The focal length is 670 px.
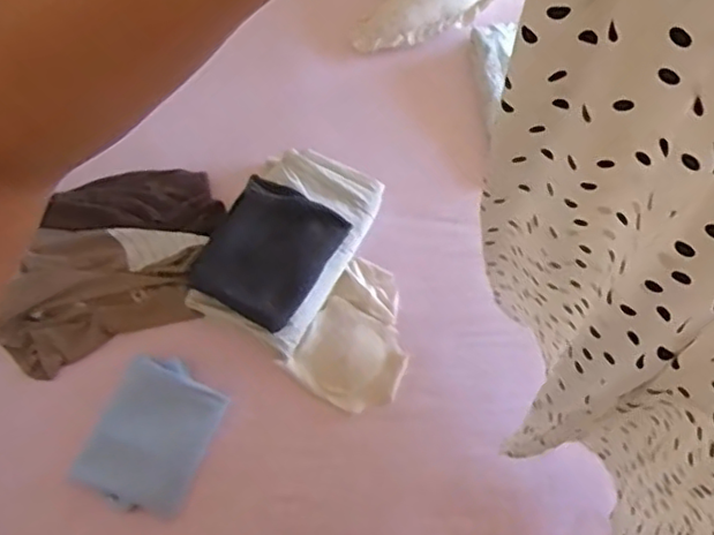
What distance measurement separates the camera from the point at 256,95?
1.204 metres

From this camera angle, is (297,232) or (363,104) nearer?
(297,232)

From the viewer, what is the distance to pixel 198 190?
3.841ft

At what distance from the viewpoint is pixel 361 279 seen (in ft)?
3.616

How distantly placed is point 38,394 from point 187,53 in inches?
36.64

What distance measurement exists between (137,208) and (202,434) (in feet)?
1.329

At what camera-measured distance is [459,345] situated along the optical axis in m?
1.047

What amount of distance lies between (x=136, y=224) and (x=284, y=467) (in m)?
0.469

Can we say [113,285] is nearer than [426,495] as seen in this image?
No

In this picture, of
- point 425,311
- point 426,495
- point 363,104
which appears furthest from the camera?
point 363,104

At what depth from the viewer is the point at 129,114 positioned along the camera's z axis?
0.926 feet

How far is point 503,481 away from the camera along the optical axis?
95.8cm

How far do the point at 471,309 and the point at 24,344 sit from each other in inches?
28.08

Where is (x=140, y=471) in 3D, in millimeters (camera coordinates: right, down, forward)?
(-309, 291, 977)

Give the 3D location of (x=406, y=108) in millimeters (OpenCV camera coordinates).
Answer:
(93, -297, 1252)

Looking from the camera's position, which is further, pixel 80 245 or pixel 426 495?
pixel 80 245

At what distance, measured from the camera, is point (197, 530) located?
0.952 m

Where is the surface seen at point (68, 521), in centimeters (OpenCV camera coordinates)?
(-39.9, 35.3, 95.1)

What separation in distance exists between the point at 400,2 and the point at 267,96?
32.0cm

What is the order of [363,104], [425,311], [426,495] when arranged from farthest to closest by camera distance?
[363,104] > [425,311] > [426,495]

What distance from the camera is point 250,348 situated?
3.418ft

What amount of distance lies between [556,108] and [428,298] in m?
0.663

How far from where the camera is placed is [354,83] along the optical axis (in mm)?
1262
